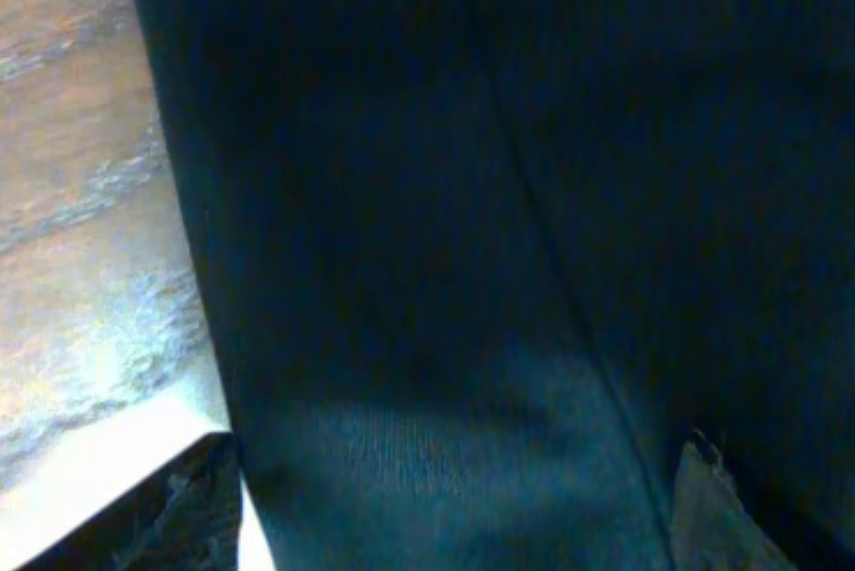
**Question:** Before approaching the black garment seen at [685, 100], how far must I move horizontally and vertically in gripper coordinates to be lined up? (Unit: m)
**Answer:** Right: 0.03 m, up: 0.05 m.

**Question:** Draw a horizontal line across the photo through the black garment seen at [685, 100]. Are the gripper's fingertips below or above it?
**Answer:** Below.

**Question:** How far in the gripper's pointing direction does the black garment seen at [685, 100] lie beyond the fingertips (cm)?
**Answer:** Roughly 2 cm.

